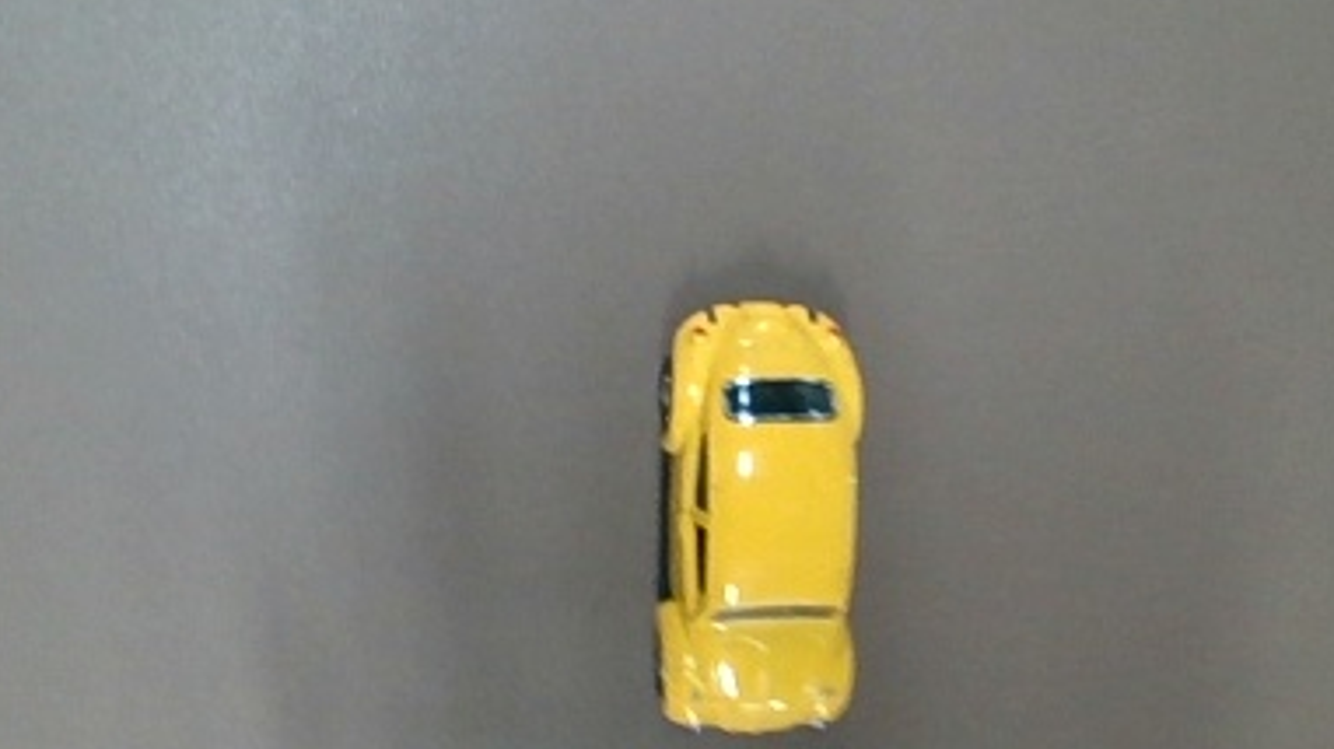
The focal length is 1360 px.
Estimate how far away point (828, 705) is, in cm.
33.4
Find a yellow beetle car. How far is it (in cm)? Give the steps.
Pixel: (761, 376)
Edges: (753, 733), (765, 303)
Apparent size = √((765 − 753)² + (733 − 303)²) = 430 px
Actual size ≈ 10.5 cm
Distance from the camera = focal length × actual size ÷ apparent size = 1360 × 10.5 ÷ 430 = 33.2 cm
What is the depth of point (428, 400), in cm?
33.1
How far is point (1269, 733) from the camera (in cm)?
37.8
